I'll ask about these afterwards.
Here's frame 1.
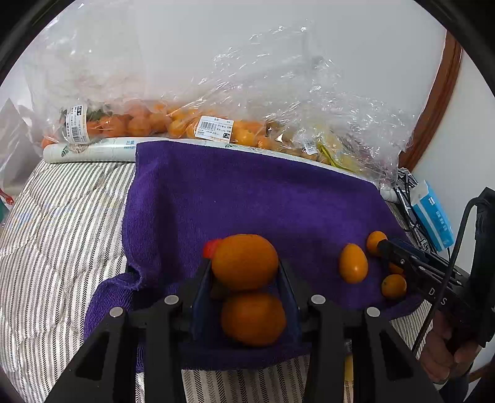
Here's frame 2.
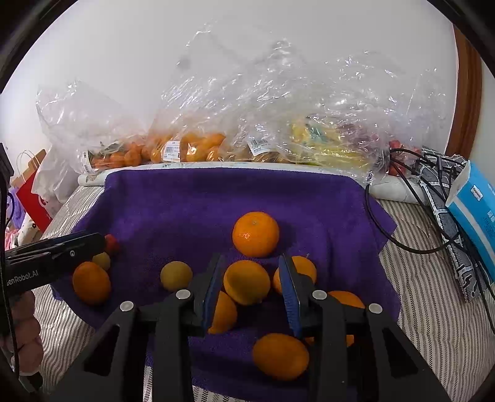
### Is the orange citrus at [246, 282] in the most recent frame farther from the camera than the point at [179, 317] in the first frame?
Yes.

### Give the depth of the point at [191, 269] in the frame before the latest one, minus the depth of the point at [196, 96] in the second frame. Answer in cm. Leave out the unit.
-13

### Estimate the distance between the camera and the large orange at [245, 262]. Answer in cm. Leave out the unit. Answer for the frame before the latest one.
10

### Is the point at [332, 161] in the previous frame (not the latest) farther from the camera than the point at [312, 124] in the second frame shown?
Yes.

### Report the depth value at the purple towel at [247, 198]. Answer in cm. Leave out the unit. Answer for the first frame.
21

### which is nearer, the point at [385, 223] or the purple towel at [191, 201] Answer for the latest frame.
point at [385, 223]

